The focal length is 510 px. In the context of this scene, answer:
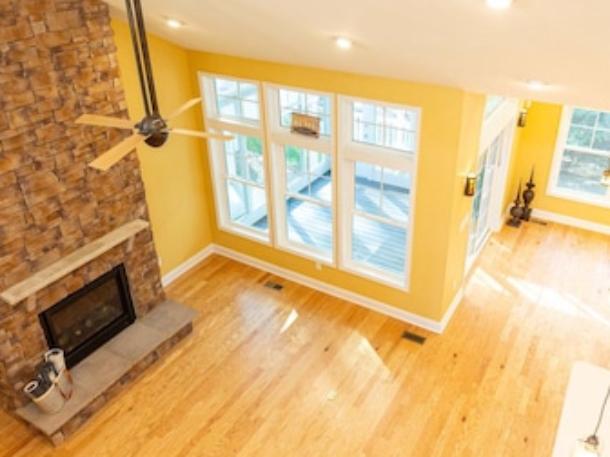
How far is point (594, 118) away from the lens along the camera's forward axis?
22.7 feet

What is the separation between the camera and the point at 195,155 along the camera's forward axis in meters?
6.51

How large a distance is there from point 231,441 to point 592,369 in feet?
9.77

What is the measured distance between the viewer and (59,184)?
449cm

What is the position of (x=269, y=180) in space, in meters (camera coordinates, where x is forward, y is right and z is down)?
(6.13, -0.41, -0.59)

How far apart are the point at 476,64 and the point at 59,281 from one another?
13.0 ft

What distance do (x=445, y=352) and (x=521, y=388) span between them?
2.66 ft

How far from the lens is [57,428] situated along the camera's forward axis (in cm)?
449

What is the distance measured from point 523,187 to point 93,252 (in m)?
6.28

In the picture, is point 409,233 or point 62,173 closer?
point 62,173

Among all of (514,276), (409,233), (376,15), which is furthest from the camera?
(514,276)

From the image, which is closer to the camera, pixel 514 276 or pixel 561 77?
pixel 561 77

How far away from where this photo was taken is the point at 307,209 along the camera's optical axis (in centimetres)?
769

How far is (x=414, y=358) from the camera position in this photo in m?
5.31

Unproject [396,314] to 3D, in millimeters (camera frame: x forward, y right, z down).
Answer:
(5864, 1072, 979)

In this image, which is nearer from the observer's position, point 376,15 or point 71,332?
point 376,15

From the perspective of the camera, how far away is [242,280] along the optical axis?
21.6 feet

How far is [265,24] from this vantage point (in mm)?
3701

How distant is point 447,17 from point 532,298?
4.50 metres

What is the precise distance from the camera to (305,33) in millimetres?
3701

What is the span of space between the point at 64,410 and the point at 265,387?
173 centimetres

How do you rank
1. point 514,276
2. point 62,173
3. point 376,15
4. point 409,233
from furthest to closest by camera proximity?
point 514,276, point 409,233, point 62,173, point 376,15

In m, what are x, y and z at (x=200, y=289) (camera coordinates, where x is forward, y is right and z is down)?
(6.44, -1.26, 0.73)
